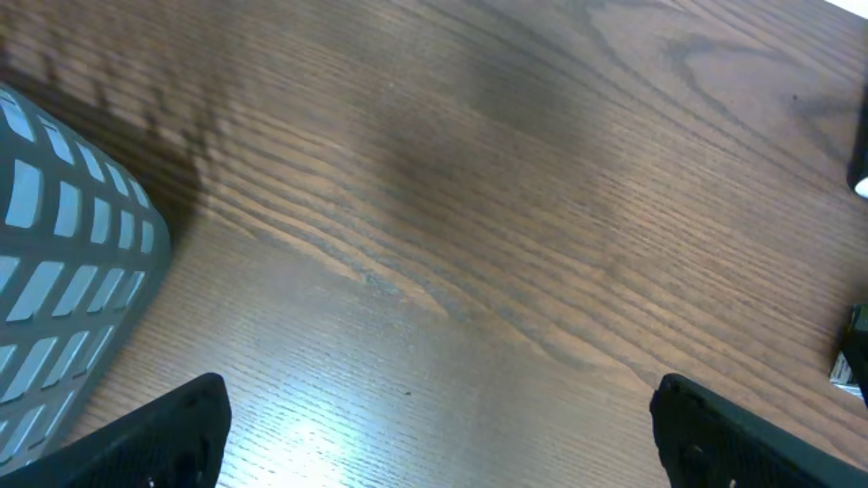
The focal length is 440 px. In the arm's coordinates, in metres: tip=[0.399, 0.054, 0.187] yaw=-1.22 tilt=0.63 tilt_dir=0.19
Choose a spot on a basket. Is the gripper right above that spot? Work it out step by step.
Basket: pixel (68, 271)
Where the gripper would land: (398, 345)
Error right in the image ~ -0.139 m
Error up in the image ~ 0.035 m
Image right, in the arm's axes = (cos(yaw), sin(yaw)) = (cos(-1.22), sin(-1.22)) = (0.344, -0.939)
Image up, in the arm's axes = (-sin(yaw), cos(yaw)) = (0.939, 0.344)
Move = error right * image right + error up * image up = -0.139 * (0.344, -0.939) + 0.035 * (0.939, 0.344) = (-0.015, 0.143) m
Target = tip + move = (0.399, 0.054) + (-0.015, 0.143) = (0.384, 0.197) m
Length of the move = sqrt((-0.015)**2 + 0.143**2) = 0.144 m
Lined up (within 0.02 m)? 0.144 >= 0.02, so no
